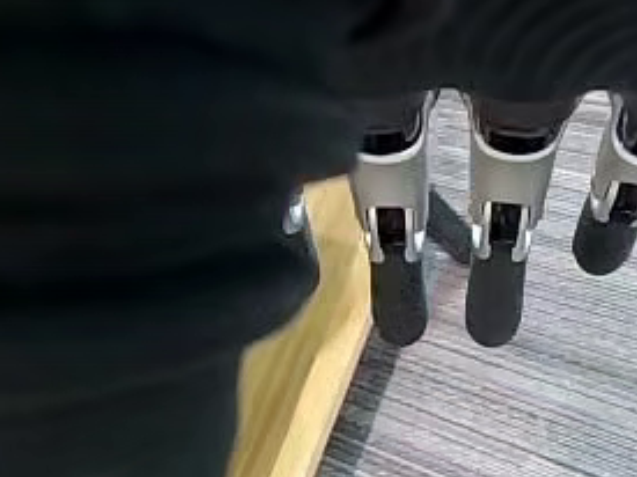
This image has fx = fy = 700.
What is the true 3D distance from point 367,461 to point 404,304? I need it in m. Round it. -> Looks like 0.49 m.
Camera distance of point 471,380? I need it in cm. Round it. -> Point 471,380 sits about 59 cm away.
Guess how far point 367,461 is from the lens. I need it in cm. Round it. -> It's 62 cm away.
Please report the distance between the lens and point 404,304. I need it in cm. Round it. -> Close to 16 cm.
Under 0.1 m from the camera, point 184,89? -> yes
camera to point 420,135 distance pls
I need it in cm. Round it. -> Roughly 13 cm from the viewpoint.
